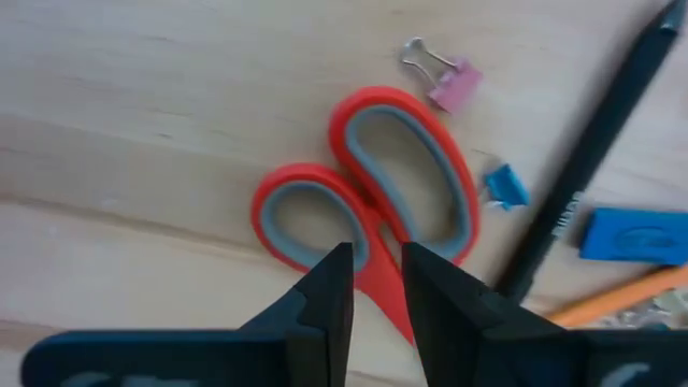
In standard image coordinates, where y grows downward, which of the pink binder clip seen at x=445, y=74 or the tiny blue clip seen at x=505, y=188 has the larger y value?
The tiny blue clip.
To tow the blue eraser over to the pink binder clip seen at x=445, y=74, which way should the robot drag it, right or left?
Left.
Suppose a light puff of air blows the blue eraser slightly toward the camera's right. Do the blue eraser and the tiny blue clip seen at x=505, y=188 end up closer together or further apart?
Further apart.
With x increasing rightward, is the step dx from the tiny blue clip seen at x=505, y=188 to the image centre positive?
No.
